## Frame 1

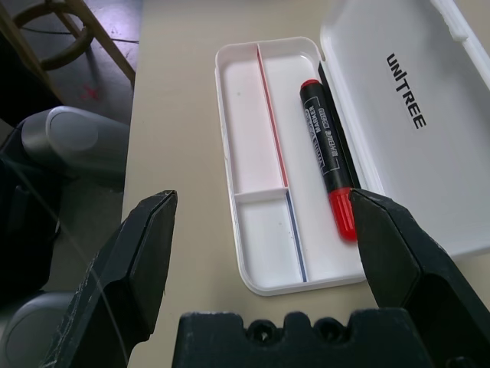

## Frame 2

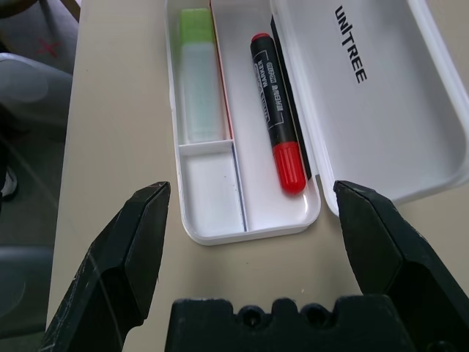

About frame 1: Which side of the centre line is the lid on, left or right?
right

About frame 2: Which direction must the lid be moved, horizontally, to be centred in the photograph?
left

